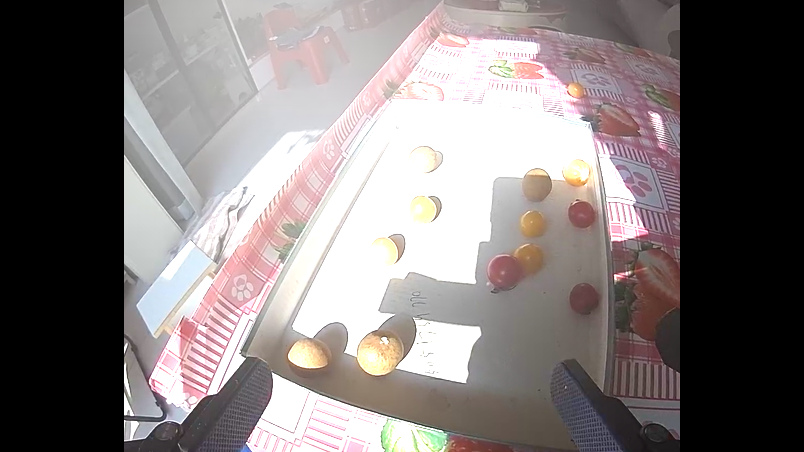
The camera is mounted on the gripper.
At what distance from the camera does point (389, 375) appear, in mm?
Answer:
roughly 186 millimetres
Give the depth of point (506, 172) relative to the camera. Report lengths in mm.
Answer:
roughly 291 millimetres
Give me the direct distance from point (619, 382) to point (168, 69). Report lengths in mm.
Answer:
roughly 1981 millimetres
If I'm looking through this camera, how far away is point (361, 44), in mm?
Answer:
roughly 2390 millimetres
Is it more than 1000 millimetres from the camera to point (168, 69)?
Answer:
yep
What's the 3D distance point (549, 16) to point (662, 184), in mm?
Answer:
roughly 1709 millimetres
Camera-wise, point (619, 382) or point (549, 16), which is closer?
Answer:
point (619, 382)
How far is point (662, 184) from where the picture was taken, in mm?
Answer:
roughly 262 millimetres
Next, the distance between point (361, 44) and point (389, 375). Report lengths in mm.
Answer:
roughly 2710 millimetres
